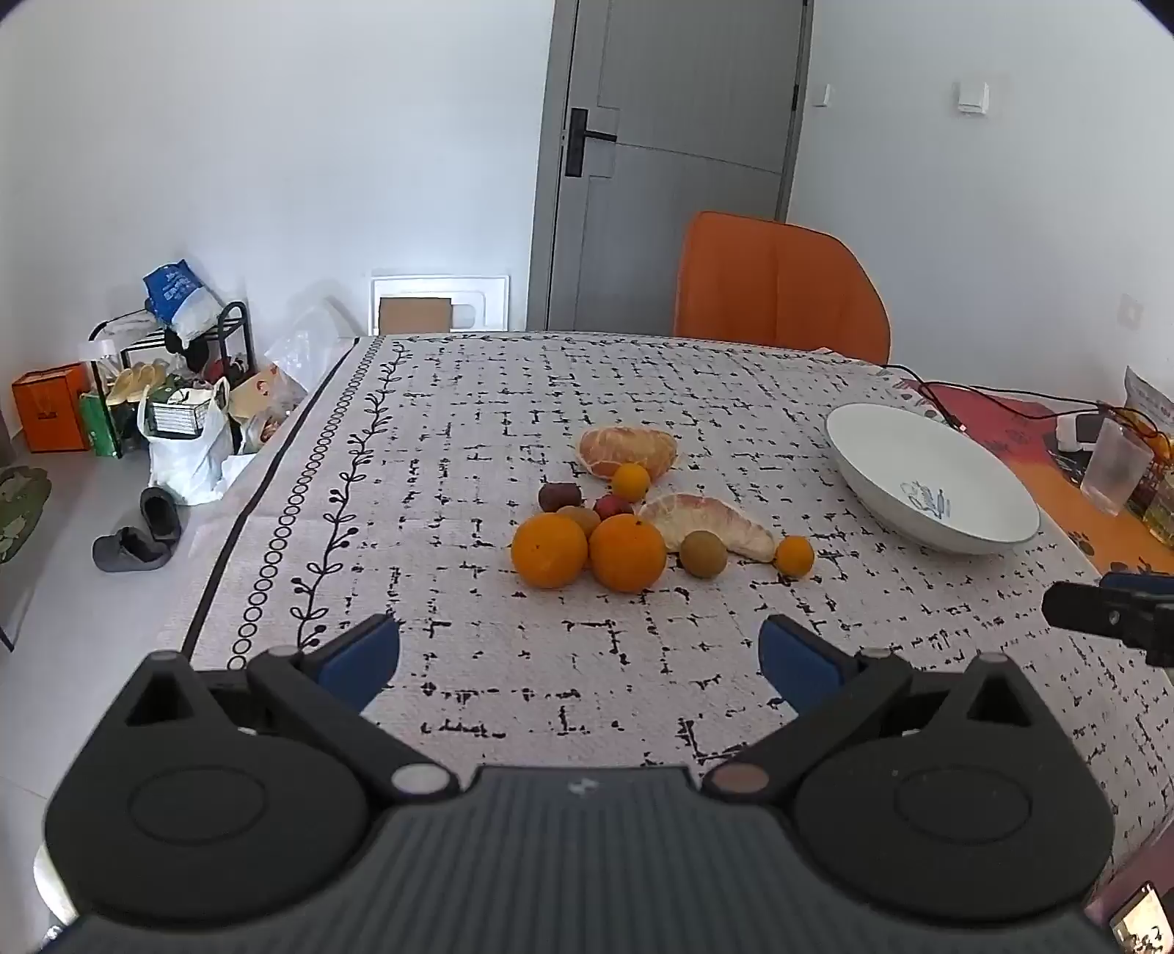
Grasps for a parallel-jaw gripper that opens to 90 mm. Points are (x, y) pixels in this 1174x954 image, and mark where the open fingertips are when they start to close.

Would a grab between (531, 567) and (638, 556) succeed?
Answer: No

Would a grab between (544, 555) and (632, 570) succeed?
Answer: No

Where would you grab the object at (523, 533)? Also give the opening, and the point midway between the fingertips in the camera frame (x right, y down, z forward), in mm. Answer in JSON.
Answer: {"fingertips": [[503, 561], [669, 564]], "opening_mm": 90, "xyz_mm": [3, 38, 289]}

